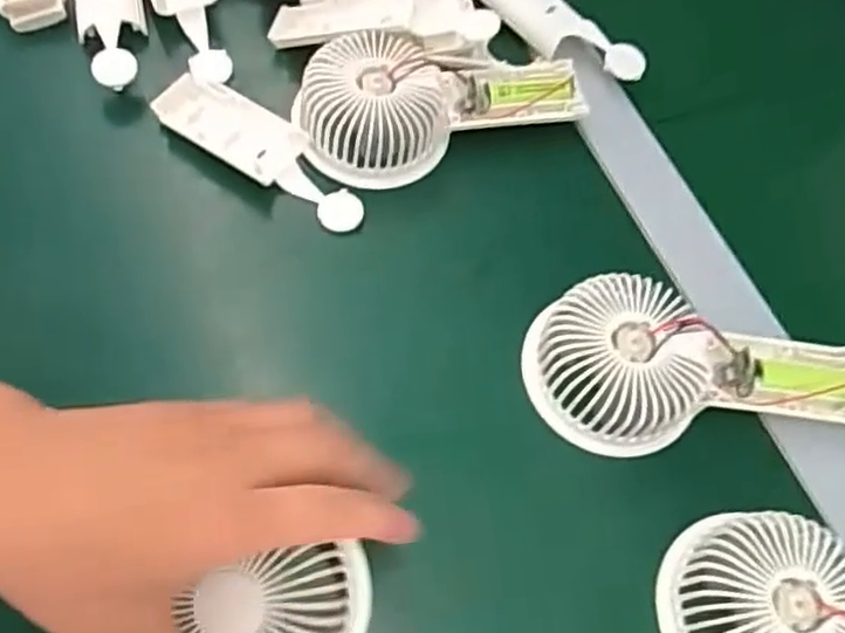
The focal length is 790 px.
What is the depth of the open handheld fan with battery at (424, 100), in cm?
44.4
